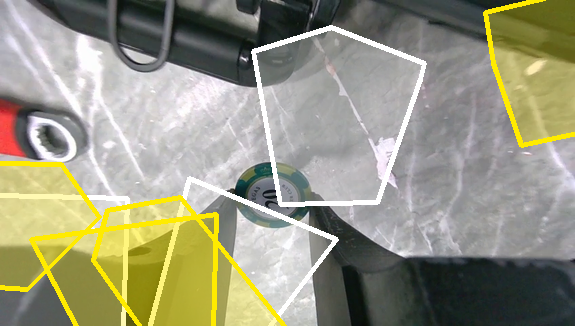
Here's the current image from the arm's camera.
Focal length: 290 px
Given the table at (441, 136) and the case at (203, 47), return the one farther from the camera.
table
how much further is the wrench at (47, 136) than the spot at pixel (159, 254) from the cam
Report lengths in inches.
4.6
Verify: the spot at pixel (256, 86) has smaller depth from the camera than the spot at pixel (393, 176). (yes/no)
yes
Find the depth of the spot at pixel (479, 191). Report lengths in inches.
6.8
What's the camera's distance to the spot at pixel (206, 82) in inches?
6.4
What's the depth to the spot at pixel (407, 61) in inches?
5.8
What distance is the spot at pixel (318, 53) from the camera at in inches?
5.9
